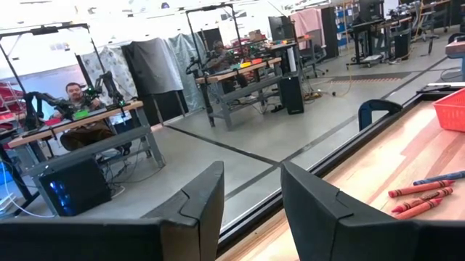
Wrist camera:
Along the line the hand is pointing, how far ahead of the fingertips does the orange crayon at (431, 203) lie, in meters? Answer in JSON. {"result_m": 0.158}
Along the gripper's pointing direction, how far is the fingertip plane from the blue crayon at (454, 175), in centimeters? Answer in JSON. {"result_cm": 20.6}
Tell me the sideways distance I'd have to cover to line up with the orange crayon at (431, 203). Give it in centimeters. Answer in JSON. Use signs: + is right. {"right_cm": 24.7}
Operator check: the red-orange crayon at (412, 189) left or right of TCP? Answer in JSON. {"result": "right"}
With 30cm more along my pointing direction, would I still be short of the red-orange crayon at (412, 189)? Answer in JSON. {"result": false}
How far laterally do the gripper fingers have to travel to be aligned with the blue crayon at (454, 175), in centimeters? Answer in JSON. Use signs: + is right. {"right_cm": 31.4}
